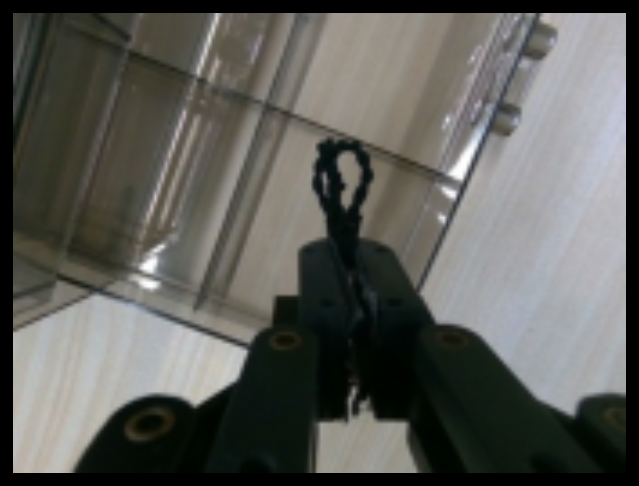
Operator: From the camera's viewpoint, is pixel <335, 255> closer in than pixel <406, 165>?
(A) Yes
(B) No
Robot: (A)
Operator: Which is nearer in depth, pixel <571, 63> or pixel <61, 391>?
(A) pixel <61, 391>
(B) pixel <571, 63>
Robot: (B)
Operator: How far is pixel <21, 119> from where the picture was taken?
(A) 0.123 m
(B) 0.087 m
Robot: (B)
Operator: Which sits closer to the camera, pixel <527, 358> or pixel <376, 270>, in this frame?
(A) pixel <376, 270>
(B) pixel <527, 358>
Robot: (A)
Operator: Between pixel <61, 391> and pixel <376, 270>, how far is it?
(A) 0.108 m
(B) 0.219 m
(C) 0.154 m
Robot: (C)
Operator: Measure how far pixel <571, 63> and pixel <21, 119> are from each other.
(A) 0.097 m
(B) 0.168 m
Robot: (B)
